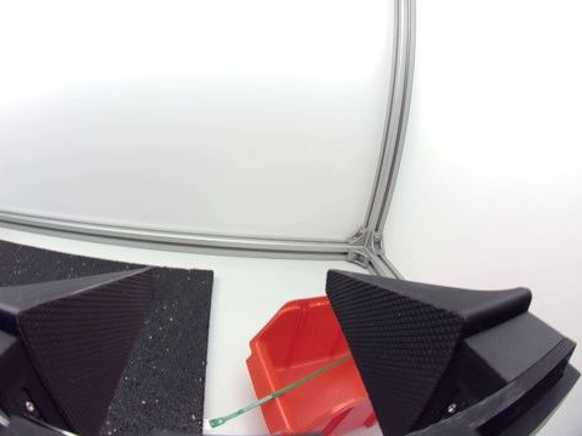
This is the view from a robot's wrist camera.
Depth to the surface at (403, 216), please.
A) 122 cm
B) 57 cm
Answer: B
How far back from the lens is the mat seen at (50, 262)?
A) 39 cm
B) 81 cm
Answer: A
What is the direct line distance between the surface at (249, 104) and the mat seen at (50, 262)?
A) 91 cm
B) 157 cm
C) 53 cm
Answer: C
